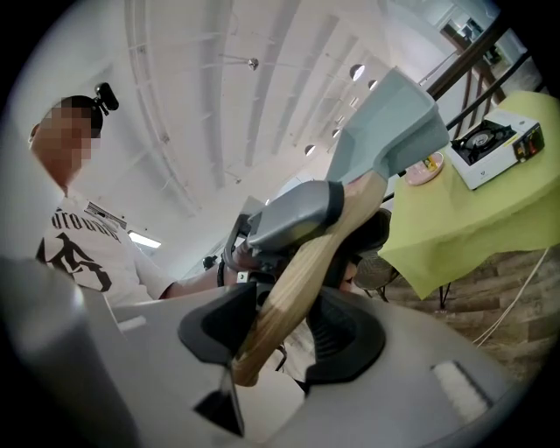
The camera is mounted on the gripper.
Given the point at [334, 107] and the point at [306, 101], the farther one from the lens is the point at [334, 107].
Measured from the camera, the farther of the point at [332, 118] and the point at [311, 100] is the point at [332, 118].
From the viewpoint of this photo, the point at [262, 156] is 5.2 meters away.
The scene depth at the point at [269, 118] is 3.6 meters.
The point at [186, 173] appears at a camera distance of 2.7 meters.
The point at [311, 100] lies at a distance from the point at [186, 173] of about 4.9 meters.
